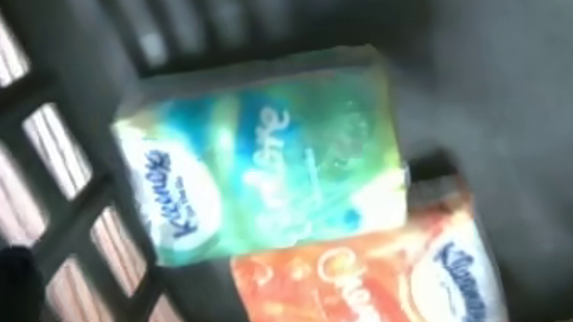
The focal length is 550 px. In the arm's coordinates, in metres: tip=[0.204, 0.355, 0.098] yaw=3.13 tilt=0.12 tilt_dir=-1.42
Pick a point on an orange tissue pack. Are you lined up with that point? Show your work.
Orange tissue pack: at (368, 295)
Spot straight below the gripper: (311, 150)
Error right in the image ≈ 0.017 m
Error up in the image ≈ -0.045 m
Image right, in the arm's axes = (cos(yaw), sin(yaw)) = (cos(3.13), sin(3.13)) = (-1.000, 0.012)
Image up, in the arm's axes = (-sin(yaw), cos(yaw)) = (-0.012, -1.000)
Move = error right × image right + error up × image up = 0.017 × (-1.000, 0.012) + (-0.045) × (-0.012, -1.000) = (-0.016, 0.045) m
New position = tip + move = (0.204, 0.355) + (-0.016, 0.045) = (0.188, 0.400) m
Length of the move = √((-0.016)² + 0.045²) = 0.048 m
Lined up (within 0.02 m)? 0.048 ≥ 0.02, so no
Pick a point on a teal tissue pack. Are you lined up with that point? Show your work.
Teal tissue pack: at (260, 172)
Spot straight below the gripper: (311, 150)
Error right in the image ≈ -0.014 m
Error up in the image ≈ -0.006 m
Image right, in the arm's axes = (cos(yaw), sin(yaw)) = (cos(3.13), sin(3.13)) = (-1.000, 0.012)
Image up, in the arm's axes = (-sin(yaw), cos(yaw)) = (-0.012, -1.000)
Move = error right × image right + error up × image up = -0.014 × (-1.000, 0.012) + (-0.006) × (-0.012, -1.000) = (0.014, 0.006) m
New position = tip + move = (0.204, 0.355) + (0.014, 0.006) = (0.218, 0.361) m
Length of the move = √(0.014² + 0.006²) = 0.015 m
Lined up (within 0.02 m)? 0.015 < 0.02, so yes
